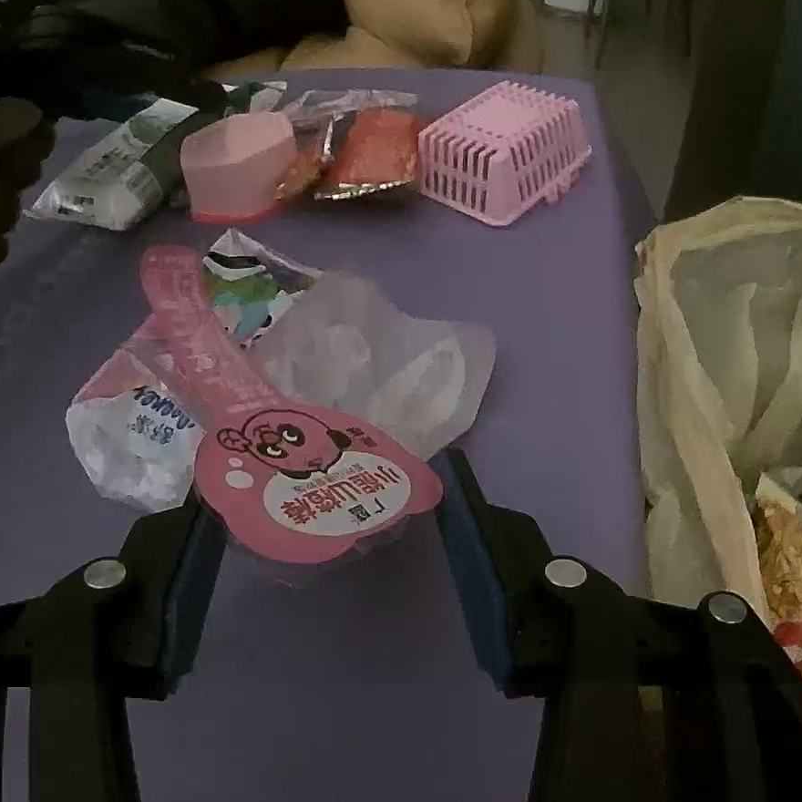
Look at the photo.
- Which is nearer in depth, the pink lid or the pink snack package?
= pink snack package
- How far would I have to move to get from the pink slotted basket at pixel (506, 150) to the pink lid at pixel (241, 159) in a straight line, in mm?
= 119
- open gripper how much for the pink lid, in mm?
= 57
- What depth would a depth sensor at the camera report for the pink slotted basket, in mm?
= 221
